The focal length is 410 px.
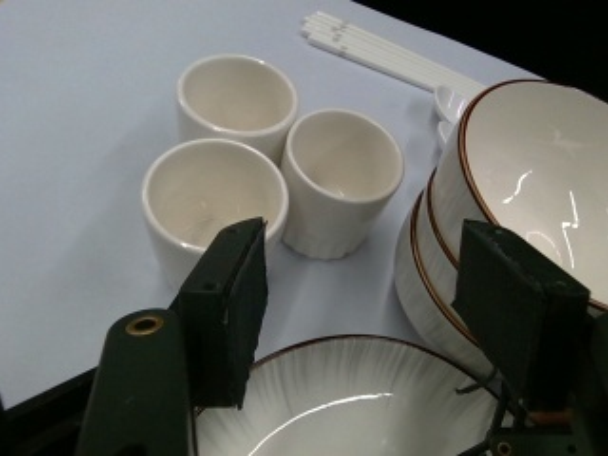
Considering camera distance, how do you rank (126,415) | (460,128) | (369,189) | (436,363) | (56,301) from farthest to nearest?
(369,189)
(56,301)
(436,363)
(460,128)
(126,415)

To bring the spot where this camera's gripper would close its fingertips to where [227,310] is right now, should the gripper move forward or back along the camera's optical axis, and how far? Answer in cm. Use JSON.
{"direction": "back", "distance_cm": 4.1}

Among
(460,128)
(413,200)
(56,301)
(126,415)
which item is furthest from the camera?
(413,200)

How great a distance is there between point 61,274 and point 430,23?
44.6 centimetres

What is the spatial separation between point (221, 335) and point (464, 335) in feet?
0.432

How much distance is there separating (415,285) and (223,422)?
0.101 metres

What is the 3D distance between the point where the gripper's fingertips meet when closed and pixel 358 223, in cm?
10.3

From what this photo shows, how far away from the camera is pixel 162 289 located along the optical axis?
8.81 inches

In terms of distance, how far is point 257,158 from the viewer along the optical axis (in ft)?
0.643

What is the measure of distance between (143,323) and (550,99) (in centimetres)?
19.3

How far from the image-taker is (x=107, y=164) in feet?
0.850

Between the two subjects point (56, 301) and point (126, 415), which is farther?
point (56, 301)

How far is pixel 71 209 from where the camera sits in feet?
0.783

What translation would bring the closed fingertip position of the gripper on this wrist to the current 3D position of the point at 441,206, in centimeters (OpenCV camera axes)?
(4.0, -1.6, 5.1)

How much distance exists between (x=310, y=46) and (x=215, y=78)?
0.162m

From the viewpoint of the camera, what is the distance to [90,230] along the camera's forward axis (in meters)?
0.234

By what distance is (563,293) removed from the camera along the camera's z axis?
0.220 feet

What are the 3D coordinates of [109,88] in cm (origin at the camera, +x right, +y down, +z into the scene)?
(-13.4, -9.7, 29.3)

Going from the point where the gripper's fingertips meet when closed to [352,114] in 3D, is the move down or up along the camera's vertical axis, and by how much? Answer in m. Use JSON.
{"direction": "up", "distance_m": 0.069}

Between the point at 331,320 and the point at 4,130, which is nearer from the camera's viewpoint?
the point at 331,320

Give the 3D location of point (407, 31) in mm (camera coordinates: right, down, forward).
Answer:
(103, -195, 402)

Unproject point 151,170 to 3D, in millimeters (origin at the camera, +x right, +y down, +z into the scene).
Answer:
(-65, -25, 180)

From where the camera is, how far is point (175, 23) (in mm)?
344

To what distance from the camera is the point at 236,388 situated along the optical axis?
0.250 ft

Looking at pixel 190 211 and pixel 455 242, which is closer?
pixel 455 242

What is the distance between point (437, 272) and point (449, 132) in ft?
0.550

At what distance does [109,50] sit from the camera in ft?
1.024
